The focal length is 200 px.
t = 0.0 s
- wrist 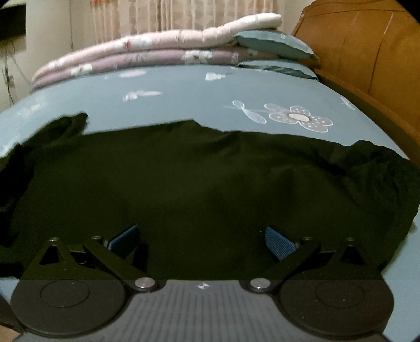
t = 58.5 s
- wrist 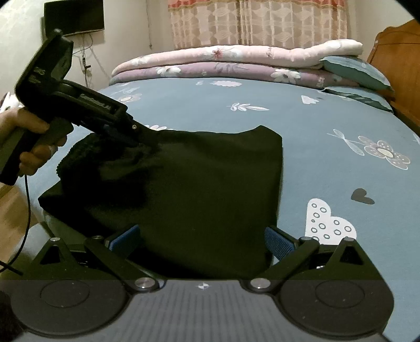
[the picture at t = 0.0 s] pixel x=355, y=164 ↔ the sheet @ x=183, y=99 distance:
366 mm
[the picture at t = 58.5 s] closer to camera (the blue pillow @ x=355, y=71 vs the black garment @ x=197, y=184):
the black garment
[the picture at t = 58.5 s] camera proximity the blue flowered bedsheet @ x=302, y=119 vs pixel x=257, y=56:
the blue flowered bedsheet @ x=302, y=119
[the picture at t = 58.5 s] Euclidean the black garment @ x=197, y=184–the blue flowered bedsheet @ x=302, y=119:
370 mm
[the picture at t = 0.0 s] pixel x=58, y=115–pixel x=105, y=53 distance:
768 mm
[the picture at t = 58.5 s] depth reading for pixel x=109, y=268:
61 mm
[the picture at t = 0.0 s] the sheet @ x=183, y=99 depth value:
419 mm
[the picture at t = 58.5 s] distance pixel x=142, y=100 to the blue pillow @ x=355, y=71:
999 mm
